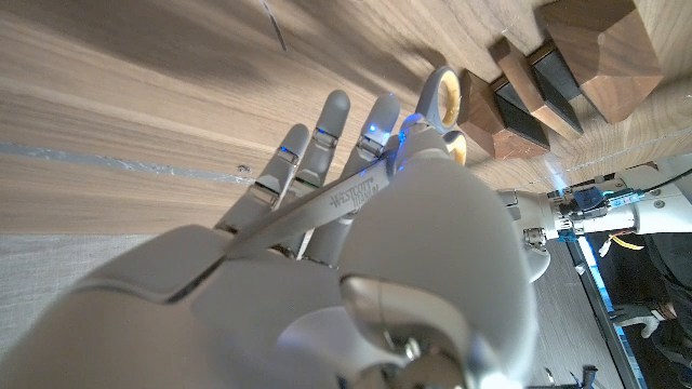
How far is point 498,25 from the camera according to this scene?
16.5 cm

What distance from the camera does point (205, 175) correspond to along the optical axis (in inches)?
10.89

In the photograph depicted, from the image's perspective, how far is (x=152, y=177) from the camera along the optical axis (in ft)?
0.855

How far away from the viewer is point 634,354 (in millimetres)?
1403

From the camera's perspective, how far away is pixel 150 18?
0.406 ft

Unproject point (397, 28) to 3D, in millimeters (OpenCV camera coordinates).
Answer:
(30, -103, 153)

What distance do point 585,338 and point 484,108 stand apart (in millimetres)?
2052

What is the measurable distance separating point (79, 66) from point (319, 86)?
14.1cm

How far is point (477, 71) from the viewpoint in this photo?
0.202 m

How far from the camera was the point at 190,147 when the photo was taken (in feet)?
0.735

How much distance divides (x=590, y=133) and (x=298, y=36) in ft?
1.519

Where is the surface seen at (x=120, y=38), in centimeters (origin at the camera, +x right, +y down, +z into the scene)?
(-12.4, -8.2, 13.0)

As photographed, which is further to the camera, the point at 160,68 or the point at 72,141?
the point at 72,141

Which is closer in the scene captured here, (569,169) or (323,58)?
(323,58)

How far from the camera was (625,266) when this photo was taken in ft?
4.887

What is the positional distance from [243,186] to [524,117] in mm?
333

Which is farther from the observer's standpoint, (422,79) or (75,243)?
(75,243)
